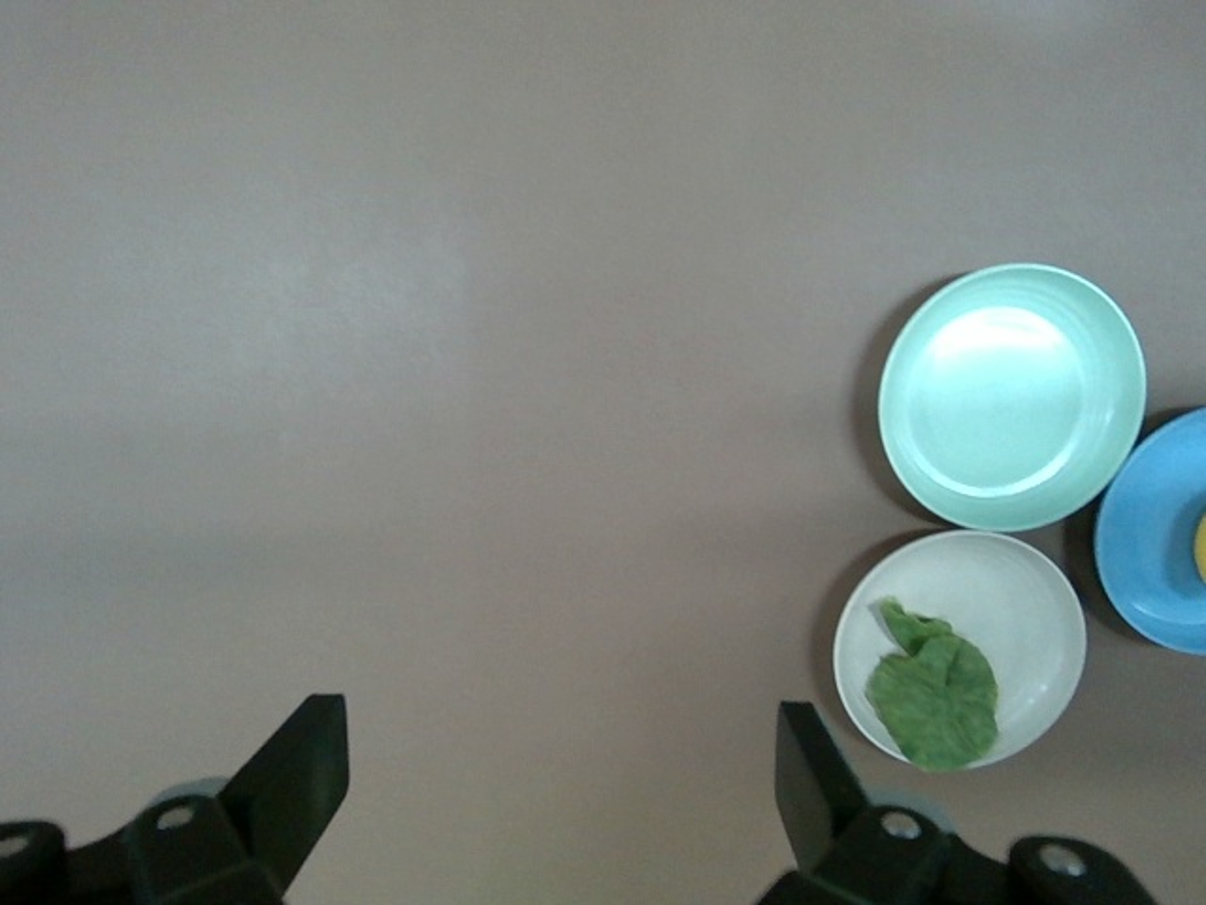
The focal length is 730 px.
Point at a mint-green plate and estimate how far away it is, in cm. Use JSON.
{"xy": [1014, 378], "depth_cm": 55.3}
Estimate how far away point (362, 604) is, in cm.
58.9
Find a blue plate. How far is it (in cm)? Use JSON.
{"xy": [1154, 508], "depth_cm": 56.6}
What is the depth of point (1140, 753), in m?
0.610
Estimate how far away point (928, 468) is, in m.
0.560
